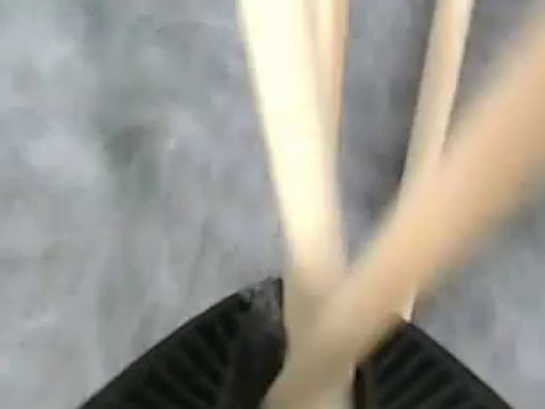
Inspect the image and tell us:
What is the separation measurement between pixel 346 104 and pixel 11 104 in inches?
2.34

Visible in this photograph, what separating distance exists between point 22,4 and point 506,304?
105mm

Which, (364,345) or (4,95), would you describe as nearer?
(364,345)

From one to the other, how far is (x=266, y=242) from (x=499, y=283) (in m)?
0.046

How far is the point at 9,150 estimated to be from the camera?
151mm

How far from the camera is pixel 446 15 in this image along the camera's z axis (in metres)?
0.135

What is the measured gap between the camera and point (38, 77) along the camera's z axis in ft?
0.477

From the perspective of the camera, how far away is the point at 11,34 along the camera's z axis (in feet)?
0.468

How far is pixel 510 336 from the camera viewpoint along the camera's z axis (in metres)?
0.160

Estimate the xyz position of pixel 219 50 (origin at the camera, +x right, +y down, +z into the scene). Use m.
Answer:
(-0.009, -0.027, 0.141)

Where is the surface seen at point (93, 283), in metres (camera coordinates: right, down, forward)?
(-0.034, 0.015, 0.161)

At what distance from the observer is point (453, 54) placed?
0.136 metres

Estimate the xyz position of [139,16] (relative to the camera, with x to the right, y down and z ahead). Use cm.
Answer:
(-2.3, -3.2, 14.0)

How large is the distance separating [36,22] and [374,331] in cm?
7.8

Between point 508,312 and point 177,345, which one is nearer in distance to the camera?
point 177,345

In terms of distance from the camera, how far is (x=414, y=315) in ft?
0.524

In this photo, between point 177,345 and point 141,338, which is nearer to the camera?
point 177,345

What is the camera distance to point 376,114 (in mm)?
143

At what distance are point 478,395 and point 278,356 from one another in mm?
34

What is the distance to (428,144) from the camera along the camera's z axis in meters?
0.138
